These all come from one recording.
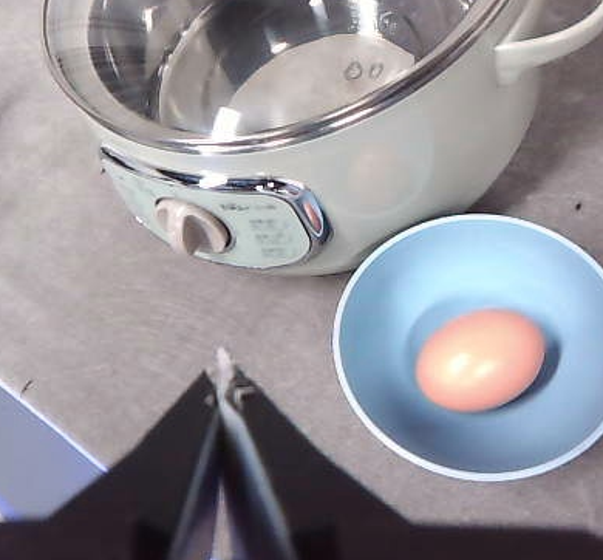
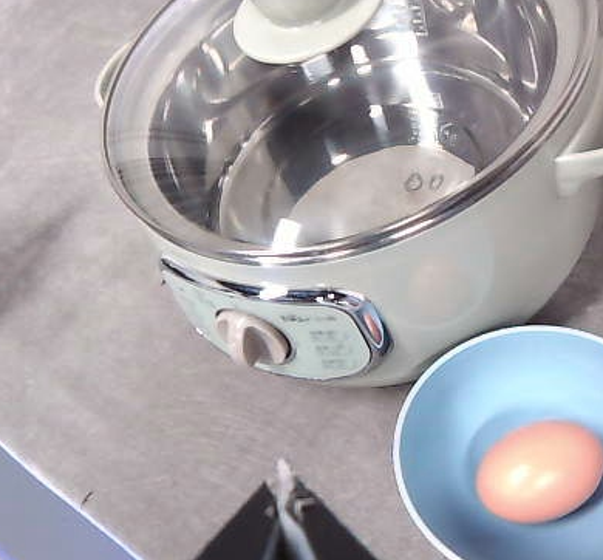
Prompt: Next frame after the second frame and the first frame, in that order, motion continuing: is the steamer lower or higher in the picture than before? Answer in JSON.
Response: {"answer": "higher"}

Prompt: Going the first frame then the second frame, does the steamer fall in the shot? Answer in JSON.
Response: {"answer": "yes"}

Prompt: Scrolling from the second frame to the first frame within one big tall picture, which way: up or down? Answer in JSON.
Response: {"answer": "down"}

